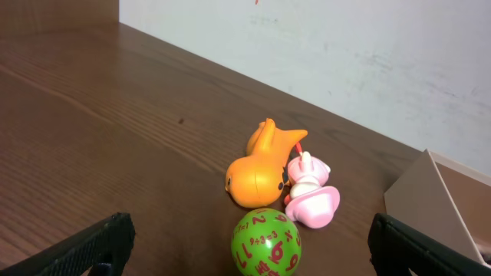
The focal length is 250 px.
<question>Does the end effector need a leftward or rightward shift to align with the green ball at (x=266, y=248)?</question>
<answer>Right</answer>
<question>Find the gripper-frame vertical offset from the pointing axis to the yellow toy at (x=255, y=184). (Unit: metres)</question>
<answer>Down 0.093 m</answer>
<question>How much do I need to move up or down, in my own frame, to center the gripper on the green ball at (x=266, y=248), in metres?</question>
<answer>Down 0.103 m</answer>
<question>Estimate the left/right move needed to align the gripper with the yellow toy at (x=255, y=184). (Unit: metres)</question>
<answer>Right 0.008 m</answer>
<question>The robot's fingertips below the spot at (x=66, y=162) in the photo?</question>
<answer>Yes</answer>
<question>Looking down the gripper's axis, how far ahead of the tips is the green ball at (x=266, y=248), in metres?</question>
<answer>About 0.077 m</answer>
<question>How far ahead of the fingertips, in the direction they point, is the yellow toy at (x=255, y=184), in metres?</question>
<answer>About 0.153 m</answer>
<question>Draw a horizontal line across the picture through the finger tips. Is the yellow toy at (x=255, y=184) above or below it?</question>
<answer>Above</answer>
